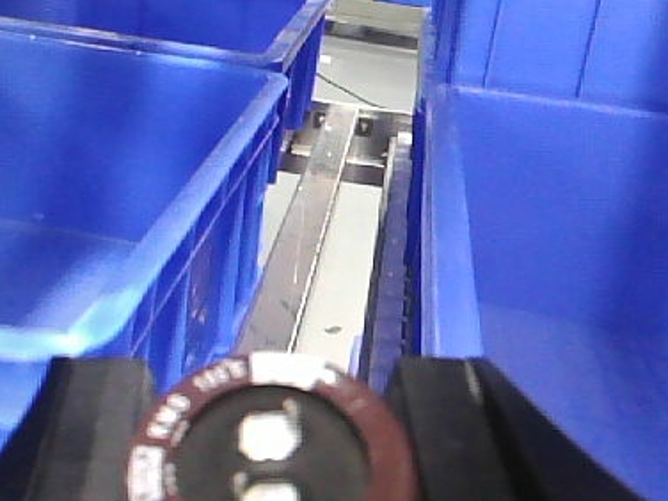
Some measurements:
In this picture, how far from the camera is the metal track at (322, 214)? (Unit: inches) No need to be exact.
31
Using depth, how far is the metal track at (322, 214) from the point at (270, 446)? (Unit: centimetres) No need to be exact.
70
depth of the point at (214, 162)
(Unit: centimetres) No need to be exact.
45
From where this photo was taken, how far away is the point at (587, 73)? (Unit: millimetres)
621
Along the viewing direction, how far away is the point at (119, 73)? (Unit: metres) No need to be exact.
0.64
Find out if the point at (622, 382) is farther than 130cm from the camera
No
